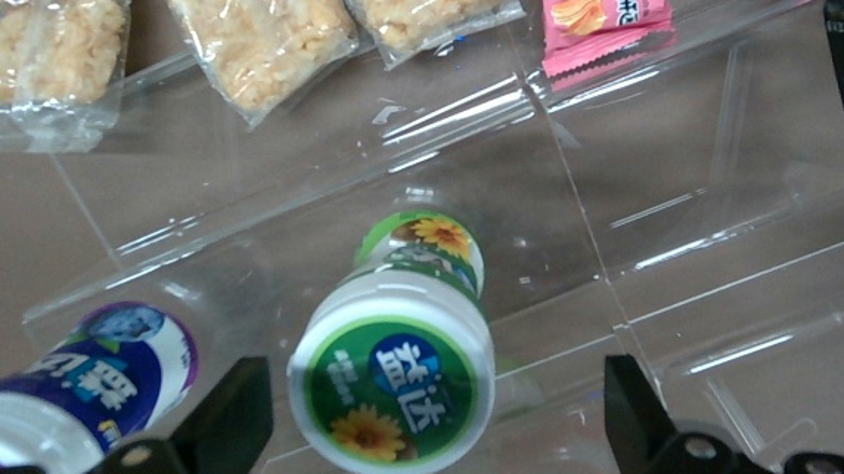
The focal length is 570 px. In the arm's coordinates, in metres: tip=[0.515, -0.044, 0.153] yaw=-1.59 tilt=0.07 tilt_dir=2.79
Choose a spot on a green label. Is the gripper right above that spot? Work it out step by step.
Green label: at (391, 393)
Spot straight below the gripper: (443, 361)
Error right in the picture ≈ -0.013 m
Error up in the picture ≈ -0.005 m
Picture right, in the arm's axes = (cos(yaw), sin(yaw)) = (cos(-1.59), sin(-1.59)) = (-0.019, -1.000)
Picture up, in the arm's axes = (-sin(yaw), cos(yaw)) = (1.000, -0.019)
Move = error right × picture right + error up × picture up = -0.013 × (-0.019, -1.000) + (-0.005) × (1.000, -0.019) = (-0.005, 0.013) m
Goal = tip + move = (0.515, -0.044) + (-0.005, 0.013) = (0.510, -0.031) m
Distance to move = √((-0.005)² + 0.013²) = 0.014 m
Lined up (within 0.02 m)? 0.014 < 0.02, so yes
